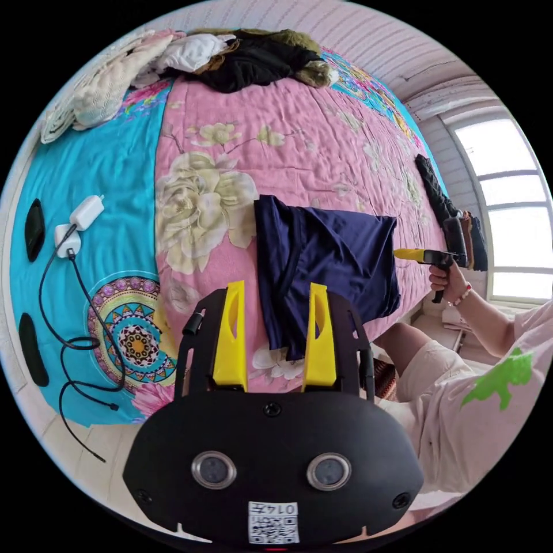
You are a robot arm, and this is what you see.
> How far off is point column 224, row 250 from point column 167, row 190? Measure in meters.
0.131 meters.
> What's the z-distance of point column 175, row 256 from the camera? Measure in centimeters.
18.0 centimeters.
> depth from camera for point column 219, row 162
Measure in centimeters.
20.4 centimeters.
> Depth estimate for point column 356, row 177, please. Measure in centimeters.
31.1 centimeters.
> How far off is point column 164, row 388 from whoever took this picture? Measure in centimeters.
17.6 centimeters.
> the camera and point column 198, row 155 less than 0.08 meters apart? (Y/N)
N.
